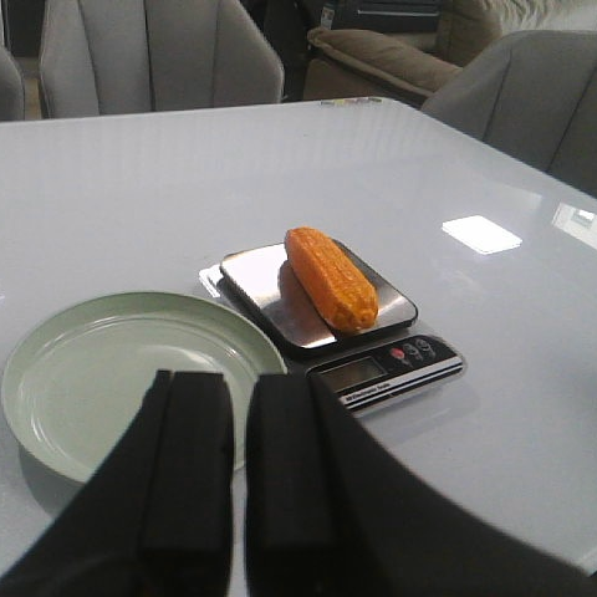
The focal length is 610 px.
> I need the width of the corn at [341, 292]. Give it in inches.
2 inches
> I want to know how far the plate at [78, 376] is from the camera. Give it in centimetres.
Approximately 45 centimetres.
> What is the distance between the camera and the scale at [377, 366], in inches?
19 inches or so.
